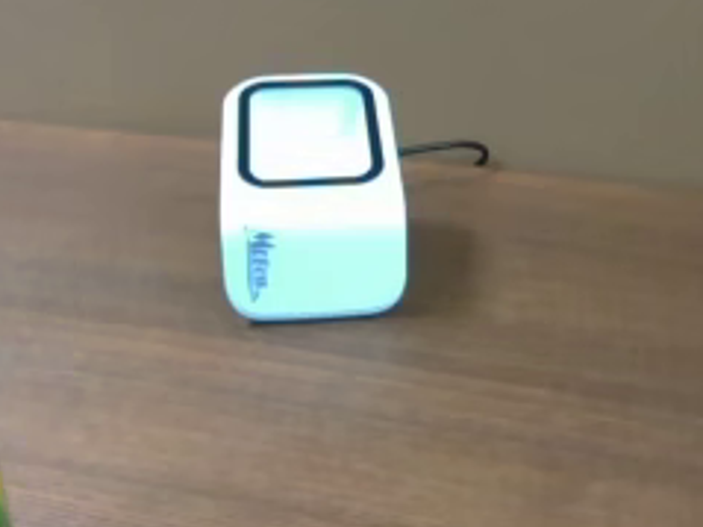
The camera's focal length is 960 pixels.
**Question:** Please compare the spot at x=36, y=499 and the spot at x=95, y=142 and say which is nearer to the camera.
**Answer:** spot at x=36, y=499

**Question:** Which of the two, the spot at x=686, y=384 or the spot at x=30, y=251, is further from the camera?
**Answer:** spot at x=30, y=251

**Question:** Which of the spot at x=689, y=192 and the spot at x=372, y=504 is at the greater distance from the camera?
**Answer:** spot at x=689, y=192

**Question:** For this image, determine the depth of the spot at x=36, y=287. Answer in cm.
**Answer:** 52.2

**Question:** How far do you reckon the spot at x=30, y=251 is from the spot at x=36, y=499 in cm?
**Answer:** 20.9

